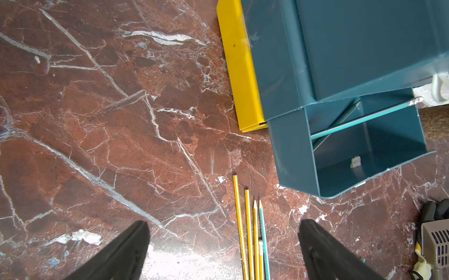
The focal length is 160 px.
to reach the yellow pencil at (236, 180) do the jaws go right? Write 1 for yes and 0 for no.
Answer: 1
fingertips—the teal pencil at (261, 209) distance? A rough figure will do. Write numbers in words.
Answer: eight inches
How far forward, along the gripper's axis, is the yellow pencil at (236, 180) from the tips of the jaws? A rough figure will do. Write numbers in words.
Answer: six inches
